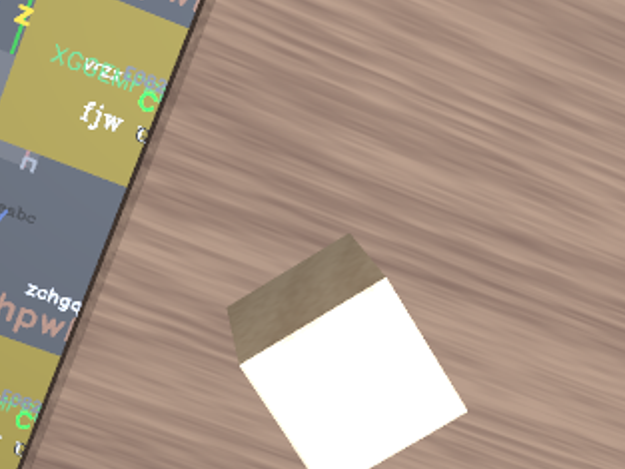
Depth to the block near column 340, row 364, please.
6.6 in
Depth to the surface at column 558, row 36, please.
7.6 in
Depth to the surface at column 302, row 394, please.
6.6 in
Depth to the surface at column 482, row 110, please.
7.6 in
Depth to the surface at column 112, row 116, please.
33.1 in
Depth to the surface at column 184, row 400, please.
7.9 in
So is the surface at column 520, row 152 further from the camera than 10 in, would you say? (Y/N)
N
